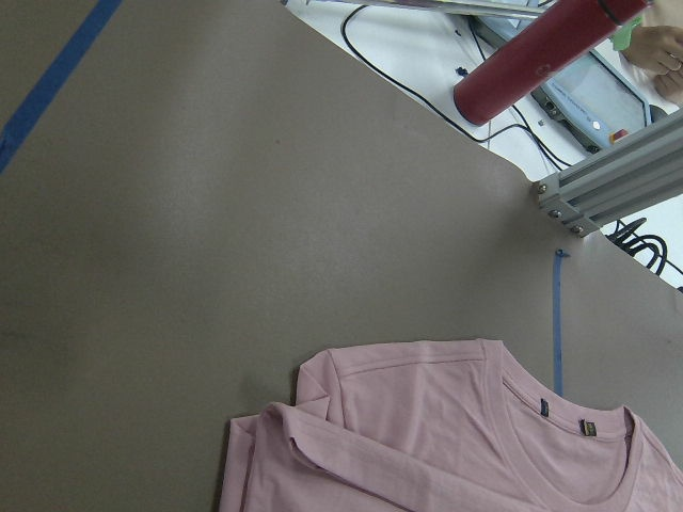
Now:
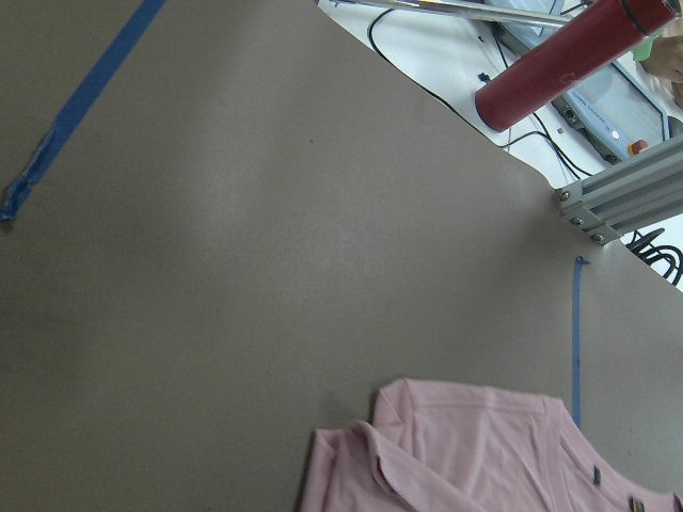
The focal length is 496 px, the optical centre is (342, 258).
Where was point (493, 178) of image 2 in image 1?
[468, 173]
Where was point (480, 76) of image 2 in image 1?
[458, 70]
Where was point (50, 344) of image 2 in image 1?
[2, 359]
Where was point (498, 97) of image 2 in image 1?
[476, 91]
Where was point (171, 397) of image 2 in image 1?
[132, 409]
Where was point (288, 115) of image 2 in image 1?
[253, 116]
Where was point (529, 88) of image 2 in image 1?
[506, 80]
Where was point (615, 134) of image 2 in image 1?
[596, 125]
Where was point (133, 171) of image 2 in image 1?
[89, 178]
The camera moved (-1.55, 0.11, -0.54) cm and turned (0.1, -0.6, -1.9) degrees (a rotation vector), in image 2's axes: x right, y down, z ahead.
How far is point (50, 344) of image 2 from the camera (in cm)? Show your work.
In image 1: (2, 359)
Lens distortion: small
Without the rotation = (2, 359) rotated by (-0.1, 0.6, 1.9) degrees = (6, 348)
Disparity in x = 6 - 50 = -44 px
Pixels from centre = 6 - 342 = -336 px
Depth = (focal length * move right - pixels from centre * move ahead) / disparity = (496 * (-1.55) - (-336) * (-0.54)) / (-44) = (-768.8 - 181.44) / (-44) = -950.24 / (-44) = 21.6 cm
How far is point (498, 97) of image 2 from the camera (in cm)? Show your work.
In image 1: (476, 91)
Lens distortion: small
Without the rotation = (476, 91) rotated by (-0.1, 0.6, 1.9) degrees = (487, 96)
Disparity in x = 487 - 498 = -11 px
Pixels from centre = 487 - 342 = 145 px
Depth = (focal length * move right - pixels from centre * move ahead) / disparity = (496 * (-1.55) - 145 * (-0.54)) / (-11) = (-768.8 - (-78.3)) / (-11) = -690.5 / (-11) = 62.8 cm
